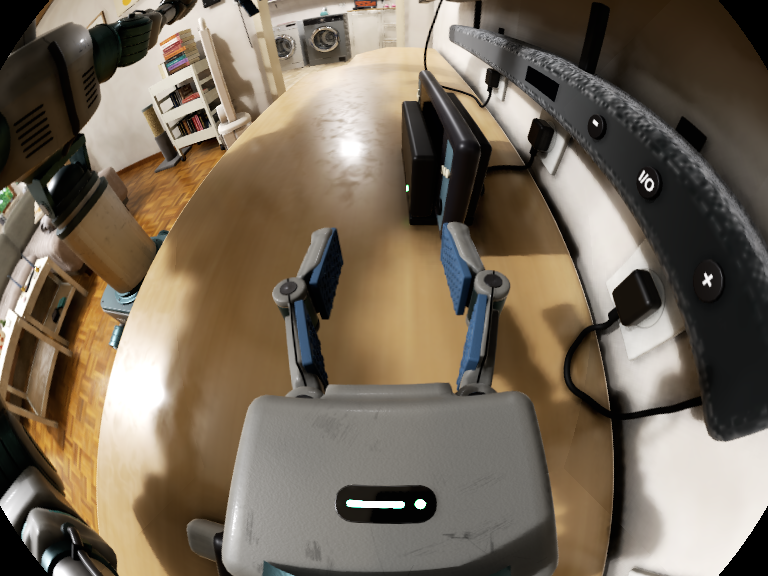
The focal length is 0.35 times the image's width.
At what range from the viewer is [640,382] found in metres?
0.146

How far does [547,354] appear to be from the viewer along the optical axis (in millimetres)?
197

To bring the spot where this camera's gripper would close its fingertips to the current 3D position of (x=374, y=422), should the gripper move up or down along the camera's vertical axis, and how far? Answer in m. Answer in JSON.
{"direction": "down", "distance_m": 0.045}

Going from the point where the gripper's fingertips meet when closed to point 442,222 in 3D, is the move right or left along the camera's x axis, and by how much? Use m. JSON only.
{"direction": "right", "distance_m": 0.048}

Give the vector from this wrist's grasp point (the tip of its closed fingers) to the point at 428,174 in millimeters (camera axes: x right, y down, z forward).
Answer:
(36, -84, 83)

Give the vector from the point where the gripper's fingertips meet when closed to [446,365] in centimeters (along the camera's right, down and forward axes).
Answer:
(4.5, 7.7, 6.3)

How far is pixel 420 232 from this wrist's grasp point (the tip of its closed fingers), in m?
0.146

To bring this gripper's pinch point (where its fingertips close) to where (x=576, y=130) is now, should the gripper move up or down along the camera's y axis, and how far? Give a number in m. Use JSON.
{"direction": "up", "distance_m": 0.100}

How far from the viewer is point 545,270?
24.2 cm

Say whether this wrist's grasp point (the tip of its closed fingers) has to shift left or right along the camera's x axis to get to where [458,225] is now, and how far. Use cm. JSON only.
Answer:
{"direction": "right", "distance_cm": 3.4}

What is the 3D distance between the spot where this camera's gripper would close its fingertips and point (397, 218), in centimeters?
16.0

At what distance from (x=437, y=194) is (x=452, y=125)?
3.02 inches

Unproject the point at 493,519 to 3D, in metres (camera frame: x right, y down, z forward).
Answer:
(0.020, 0.043, 0.033)

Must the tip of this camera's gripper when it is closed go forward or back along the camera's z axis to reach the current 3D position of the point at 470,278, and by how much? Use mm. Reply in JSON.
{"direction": "back", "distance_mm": 32}

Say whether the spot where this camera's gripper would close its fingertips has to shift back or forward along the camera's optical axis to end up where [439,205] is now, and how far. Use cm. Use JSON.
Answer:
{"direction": "forward", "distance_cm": 8.3}

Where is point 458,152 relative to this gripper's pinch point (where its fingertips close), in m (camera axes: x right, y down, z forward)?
(0.047, -0.075, 0.023)

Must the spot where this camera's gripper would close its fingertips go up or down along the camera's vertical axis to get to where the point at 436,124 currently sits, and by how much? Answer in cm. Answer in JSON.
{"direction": "up", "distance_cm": 13.4}

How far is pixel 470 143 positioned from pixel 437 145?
73mm

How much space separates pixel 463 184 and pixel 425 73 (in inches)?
8.55

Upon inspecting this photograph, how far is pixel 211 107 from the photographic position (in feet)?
4.884
